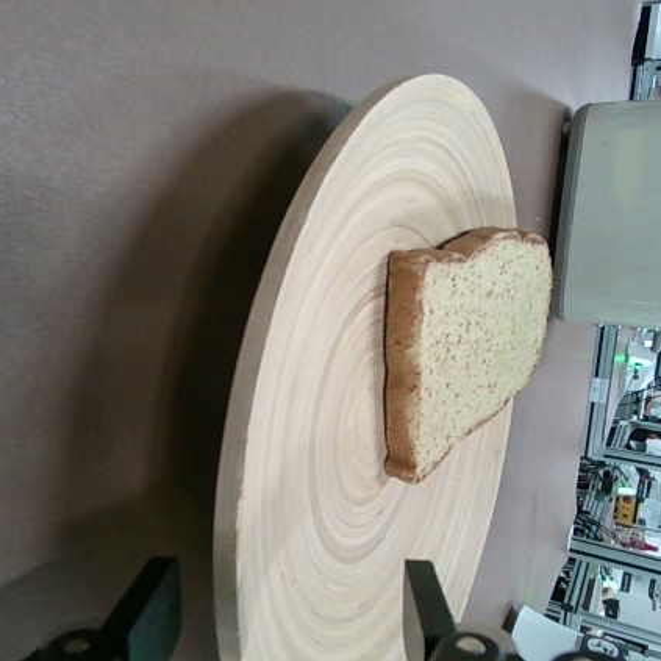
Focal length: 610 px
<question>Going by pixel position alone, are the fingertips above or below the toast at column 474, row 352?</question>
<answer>Below.</answer>
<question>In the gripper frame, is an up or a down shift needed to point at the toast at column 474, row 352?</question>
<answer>Up.</answer>
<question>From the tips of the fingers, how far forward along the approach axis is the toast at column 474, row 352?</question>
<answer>~16.5 cm.</answer>
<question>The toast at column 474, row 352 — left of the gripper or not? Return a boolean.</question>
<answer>False</answer>
